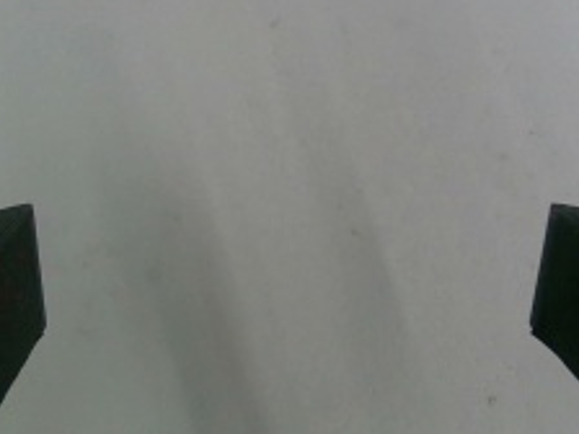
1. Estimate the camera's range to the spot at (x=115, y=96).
That's 15.9 centimetres.
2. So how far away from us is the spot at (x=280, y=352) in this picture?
It's about 15.7 centimetres away.
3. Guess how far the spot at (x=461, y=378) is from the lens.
16.0 centimetres from the camera.
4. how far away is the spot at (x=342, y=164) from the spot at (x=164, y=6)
Just about 7.1 centimetres.
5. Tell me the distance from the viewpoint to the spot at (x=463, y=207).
16.4 centimetres, roughly.
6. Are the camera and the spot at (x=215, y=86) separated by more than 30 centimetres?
no
